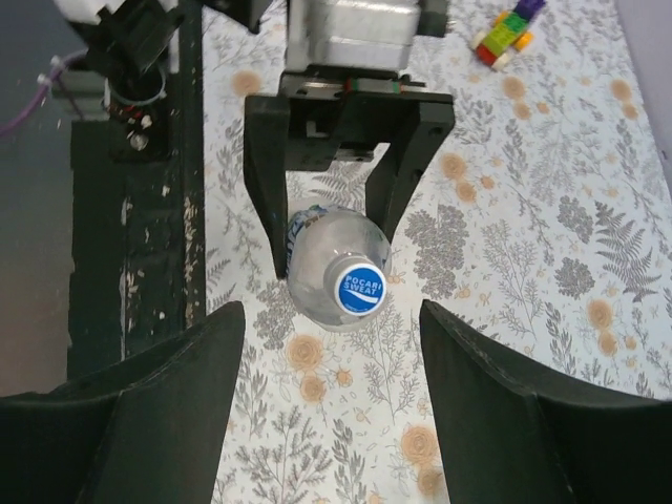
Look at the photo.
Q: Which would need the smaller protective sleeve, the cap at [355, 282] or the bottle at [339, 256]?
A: the cap
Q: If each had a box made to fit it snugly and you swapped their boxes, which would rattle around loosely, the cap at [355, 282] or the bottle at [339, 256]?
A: the cap
